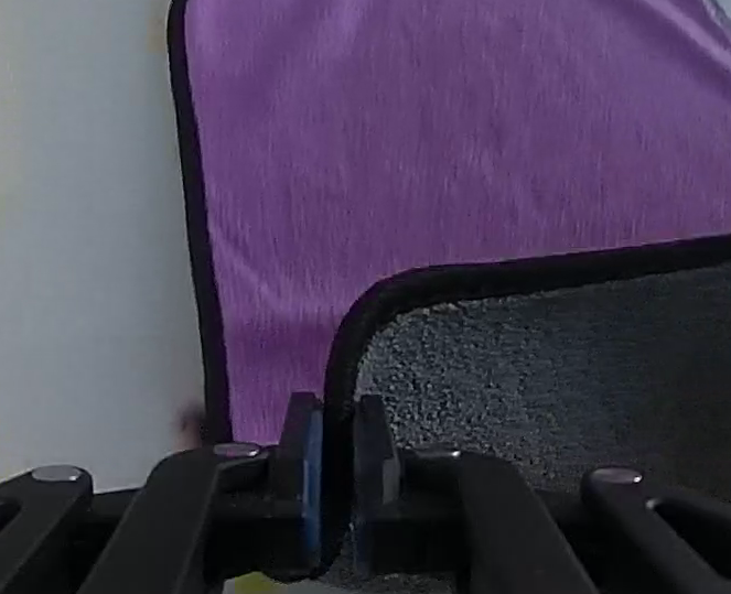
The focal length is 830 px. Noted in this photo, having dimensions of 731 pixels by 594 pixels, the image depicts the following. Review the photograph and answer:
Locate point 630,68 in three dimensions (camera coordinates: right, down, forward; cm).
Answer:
(12.7, -10.6, 36.6)

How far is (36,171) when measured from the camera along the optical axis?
285 millimetres

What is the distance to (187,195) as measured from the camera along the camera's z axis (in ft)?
0.953

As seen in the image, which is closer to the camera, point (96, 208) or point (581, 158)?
point (96, 208)

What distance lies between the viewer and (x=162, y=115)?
1.009 feet

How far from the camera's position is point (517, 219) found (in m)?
0.312

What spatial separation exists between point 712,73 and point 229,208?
0.832 feet

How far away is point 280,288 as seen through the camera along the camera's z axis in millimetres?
279

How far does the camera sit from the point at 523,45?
0.357 metres

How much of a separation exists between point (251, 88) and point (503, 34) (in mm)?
122

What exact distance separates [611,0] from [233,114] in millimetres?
209

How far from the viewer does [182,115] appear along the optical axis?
1.002ft

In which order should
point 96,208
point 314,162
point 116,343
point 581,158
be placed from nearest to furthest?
1. point 116,343
2. point 96,208
3. point 314,162
4. point 581,158

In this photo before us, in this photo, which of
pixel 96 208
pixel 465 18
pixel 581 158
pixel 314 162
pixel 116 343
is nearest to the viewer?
pixel 116 343

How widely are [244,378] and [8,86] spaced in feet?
0.511

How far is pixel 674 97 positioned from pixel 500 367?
9.75 inches

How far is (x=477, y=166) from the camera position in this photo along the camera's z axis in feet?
1.050

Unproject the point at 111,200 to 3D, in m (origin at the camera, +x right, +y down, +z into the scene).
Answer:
(-0.092, -0.034, 0.287)

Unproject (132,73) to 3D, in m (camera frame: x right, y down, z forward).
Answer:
(-0.094, -0.090, 0.315)

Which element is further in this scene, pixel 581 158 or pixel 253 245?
pixel 581 158

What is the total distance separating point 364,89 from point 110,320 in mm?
139

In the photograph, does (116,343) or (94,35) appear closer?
(116,343)

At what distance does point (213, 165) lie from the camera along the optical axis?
297 mm
